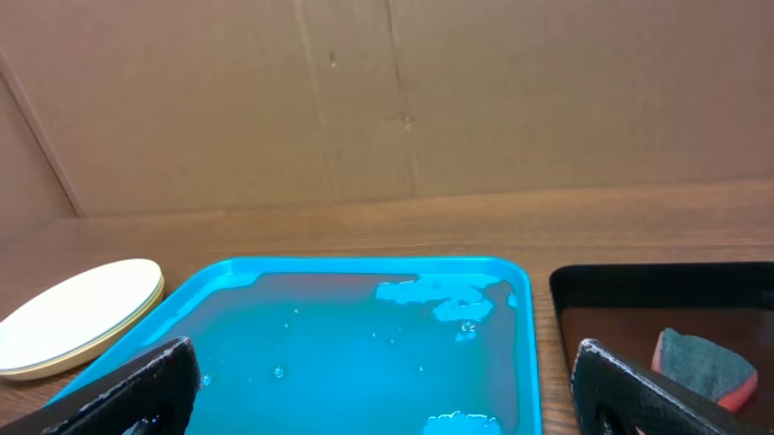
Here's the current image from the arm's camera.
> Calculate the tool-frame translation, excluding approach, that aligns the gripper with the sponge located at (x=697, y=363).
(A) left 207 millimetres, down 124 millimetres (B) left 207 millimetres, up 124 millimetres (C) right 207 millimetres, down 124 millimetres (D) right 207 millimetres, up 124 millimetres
C
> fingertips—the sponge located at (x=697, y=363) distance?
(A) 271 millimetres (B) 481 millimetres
A
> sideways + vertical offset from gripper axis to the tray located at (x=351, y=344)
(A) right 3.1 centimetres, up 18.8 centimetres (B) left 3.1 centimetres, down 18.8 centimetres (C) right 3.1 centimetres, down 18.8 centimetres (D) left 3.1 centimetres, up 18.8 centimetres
B
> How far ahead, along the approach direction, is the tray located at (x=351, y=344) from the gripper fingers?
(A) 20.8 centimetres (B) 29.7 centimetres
A
